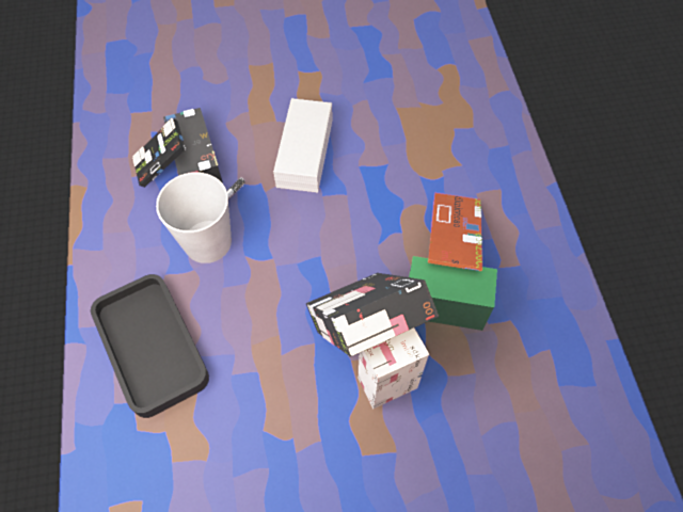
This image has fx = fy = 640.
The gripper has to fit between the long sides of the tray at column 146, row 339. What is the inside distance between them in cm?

7.7 cm.

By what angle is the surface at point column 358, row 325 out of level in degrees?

32 degrees.

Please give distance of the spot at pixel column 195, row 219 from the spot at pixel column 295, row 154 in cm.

14.8 cm.

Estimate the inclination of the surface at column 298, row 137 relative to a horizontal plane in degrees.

0 degrees.

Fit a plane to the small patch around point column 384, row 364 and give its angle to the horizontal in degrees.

0 degrees.

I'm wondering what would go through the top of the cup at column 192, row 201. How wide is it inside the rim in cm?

7.6 cm.

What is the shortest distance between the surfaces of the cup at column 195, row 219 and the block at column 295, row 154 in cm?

8.0 cm.

